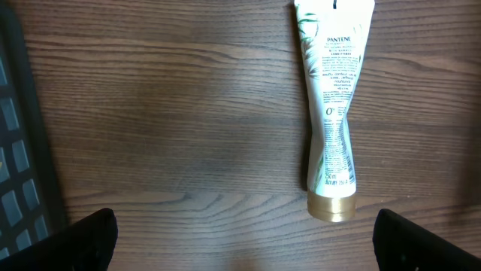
For a straight-on approach to the white Pantene tube, what lateral and vertical repositioning does the gripper need first? (Unit: mm) Roughly is fine.
right by 84 millimeters and up by 69 millimeters
gripper pushed 70 millimeters where it points... still short of the white Pantene tube?
yep
